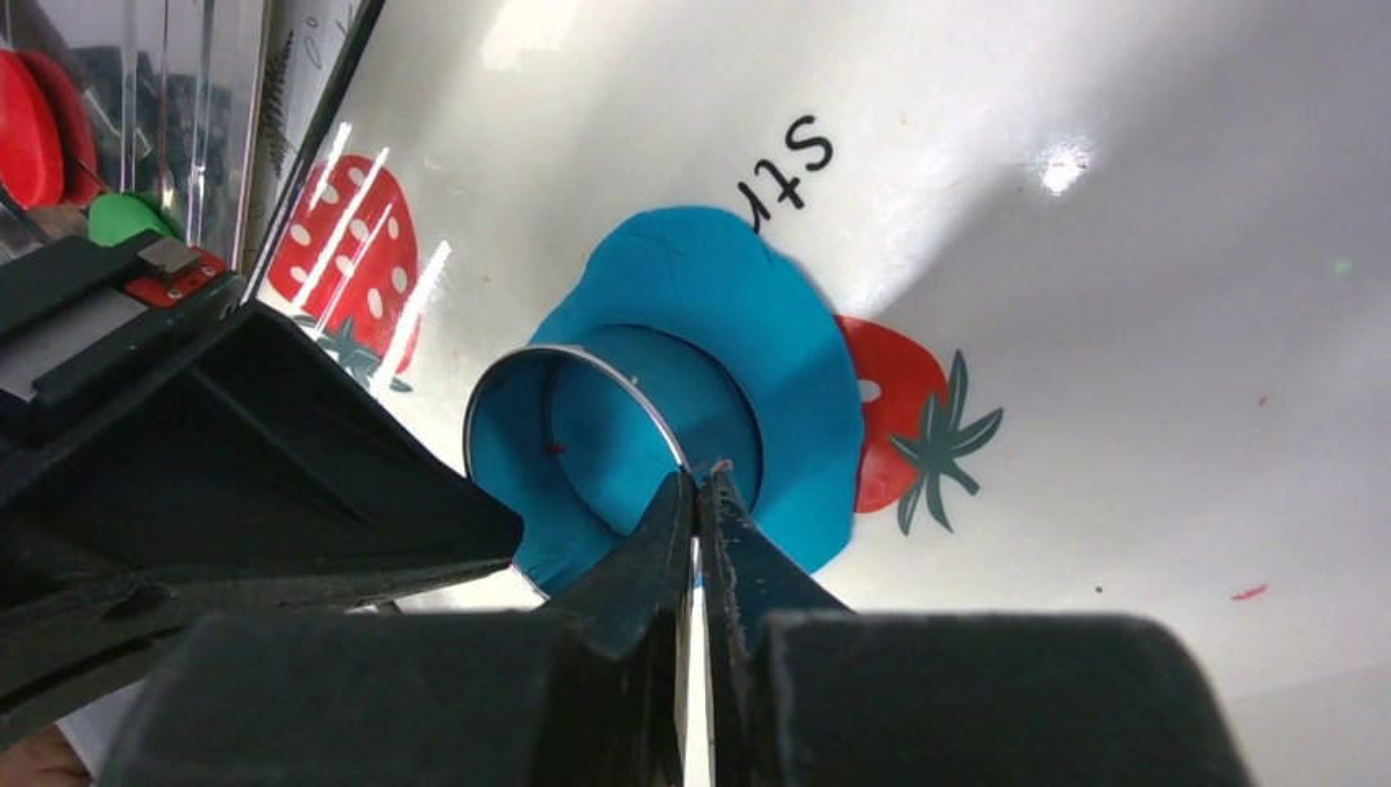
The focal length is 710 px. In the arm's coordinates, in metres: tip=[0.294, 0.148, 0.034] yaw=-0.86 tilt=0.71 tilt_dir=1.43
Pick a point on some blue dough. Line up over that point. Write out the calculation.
Blue dough: at (683, 277)
Where the gripper would land: (740, 454)
Offset right in the picture: about -0.019 m
Offset up in the picture: about 0.039 m
Picture right, in the arm's axes = (cos(yaw), sin(yaw)) = (cos(-0.86), sin(-0.86)) = (0.652, -0.758)
Picture up, in the arm's axes = (-sin(yaw), cos(yaw)) = (0.758, 0.652)
Move = offset right * picture right + offset up * picture up = -0.019 * (0.652, -0.758) + 0.039 * (0.758, 0.652) = (0.017, 0.040) m
Goal = tip + move = (0.294, 0.148) + (0.017, 0.040) = (0.311, 0.188) m
Length of the move = sqrt(0.017^2 + 0.040^2) = 0.043 m
Lined up already (within 0.02 m)? 0.043 >= 0.02, so no
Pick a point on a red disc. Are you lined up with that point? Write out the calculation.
Red disc: at (54, 86)
Where the gripper would land: (740, 454)
Offset right in the picture: about -0.330 m
Offset up in the picture: about 0.092 m
Picture right, in the arm's axes = (cos(yaw), sin(yaw)) = (cos(-0.86), sin(-0.86)) = (0.652, -0.758)
Picture up, in the arm's axes = (-sin(yaw), cos(yaw)) = (0.758, 0.652)
Move = offset right * picture right + offset up * picture up = -0.330 * (0.652, -0.758) + 0.092 * (0.758, 0.652) = (-0.145, 0.310) m
Goal = tip + move = (0.294, 0.148) + (-0.145, 0.310) = (0.149, 0.458) m
Length of the move = sqrt((-0.145)^2 + 0.310^2) = 0.342 m
Lined up (within 0.02 m)? 0.342 >= 0.02, so no
